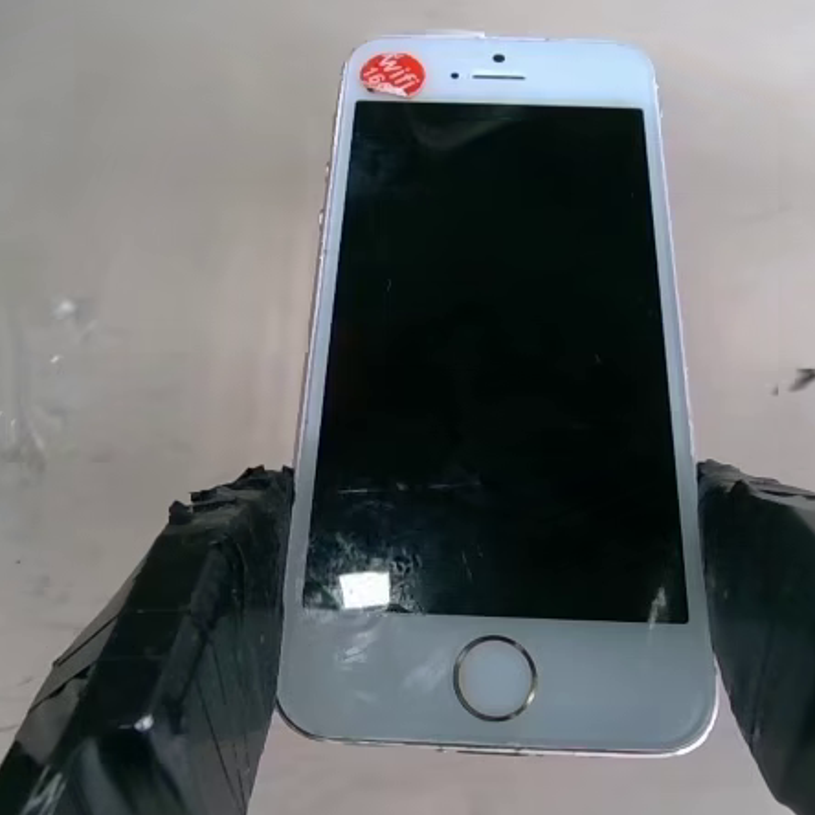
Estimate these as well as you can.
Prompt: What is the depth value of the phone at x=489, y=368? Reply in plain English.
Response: The depth is 0.106 metres.

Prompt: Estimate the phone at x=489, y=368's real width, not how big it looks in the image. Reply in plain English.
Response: Just about 0.055 metres.

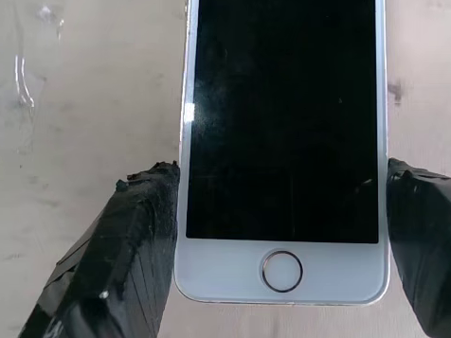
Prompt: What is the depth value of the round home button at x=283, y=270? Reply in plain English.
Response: The depth is 0.094 metres.

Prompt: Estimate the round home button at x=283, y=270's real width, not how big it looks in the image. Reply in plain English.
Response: Just about 0.011 metres.

